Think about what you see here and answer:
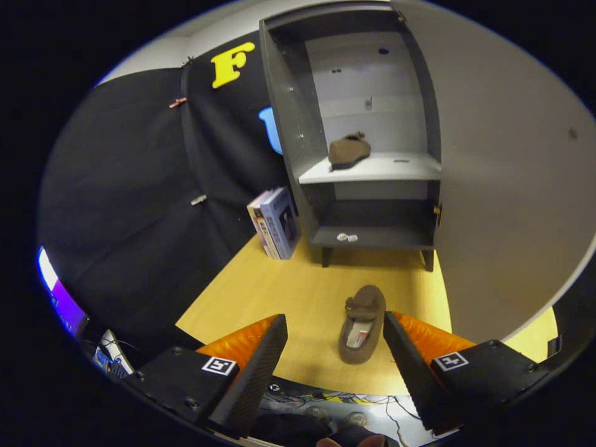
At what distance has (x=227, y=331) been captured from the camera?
0.47 m

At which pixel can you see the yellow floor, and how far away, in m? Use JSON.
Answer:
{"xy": [280, 292], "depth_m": 0.584}

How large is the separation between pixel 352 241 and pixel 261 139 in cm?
67.3

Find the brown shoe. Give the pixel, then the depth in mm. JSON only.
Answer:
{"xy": [362, 324], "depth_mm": 389}

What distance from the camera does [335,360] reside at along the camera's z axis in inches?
13.52

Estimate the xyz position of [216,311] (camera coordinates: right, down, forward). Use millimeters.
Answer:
(-272, 310, 553)

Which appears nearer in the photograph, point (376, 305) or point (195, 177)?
point (376, 305)

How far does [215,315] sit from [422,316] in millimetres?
588

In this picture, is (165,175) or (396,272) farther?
(165,175)

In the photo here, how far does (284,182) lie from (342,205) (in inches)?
12.98

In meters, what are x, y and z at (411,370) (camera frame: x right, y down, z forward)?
(0.050, 0.081, 0.061)

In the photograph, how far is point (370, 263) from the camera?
0.60 m

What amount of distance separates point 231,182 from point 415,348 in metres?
1.05

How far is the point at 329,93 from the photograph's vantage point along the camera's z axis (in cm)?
54.5

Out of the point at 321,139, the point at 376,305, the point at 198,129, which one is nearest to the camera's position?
the point at 376,305

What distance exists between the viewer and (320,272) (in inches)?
24.50

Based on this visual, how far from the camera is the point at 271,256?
2.440ft

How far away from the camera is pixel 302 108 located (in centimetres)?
47.3

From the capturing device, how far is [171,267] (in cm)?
83.8

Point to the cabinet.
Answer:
[367, 143]
